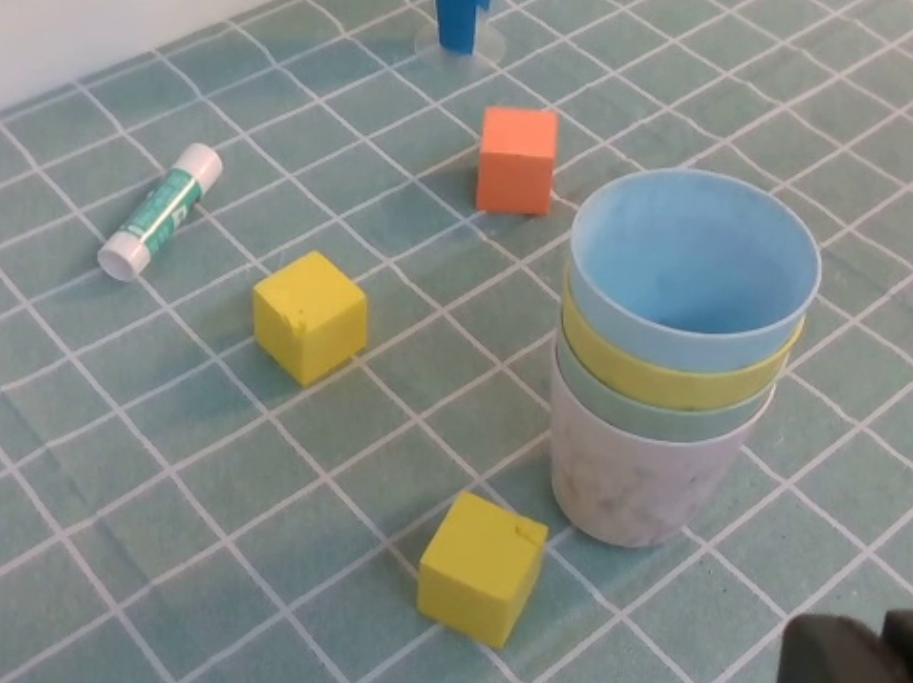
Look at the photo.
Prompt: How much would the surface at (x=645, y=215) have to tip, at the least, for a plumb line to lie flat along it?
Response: 15°

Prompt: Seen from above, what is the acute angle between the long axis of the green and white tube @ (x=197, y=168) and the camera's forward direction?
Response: 20°

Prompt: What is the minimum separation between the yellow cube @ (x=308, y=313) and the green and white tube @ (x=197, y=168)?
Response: 0.067 m

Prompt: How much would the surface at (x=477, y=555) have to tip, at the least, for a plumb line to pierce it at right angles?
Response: 0°

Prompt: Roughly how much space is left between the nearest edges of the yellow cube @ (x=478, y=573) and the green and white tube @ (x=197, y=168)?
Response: 0.196 m

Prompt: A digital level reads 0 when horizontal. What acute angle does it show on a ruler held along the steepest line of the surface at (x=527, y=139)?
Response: 2°

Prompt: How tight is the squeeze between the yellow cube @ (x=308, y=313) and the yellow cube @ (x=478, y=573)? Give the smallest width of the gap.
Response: 0.100 m

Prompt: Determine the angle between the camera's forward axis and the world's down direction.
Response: 42°

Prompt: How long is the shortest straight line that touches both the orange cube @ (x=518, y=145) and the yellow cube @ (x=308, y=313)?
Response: 0.105 m

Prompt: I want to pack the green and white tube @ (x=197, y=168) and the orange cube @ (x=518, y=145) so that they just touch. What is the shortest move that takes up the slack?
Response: 0.125 m

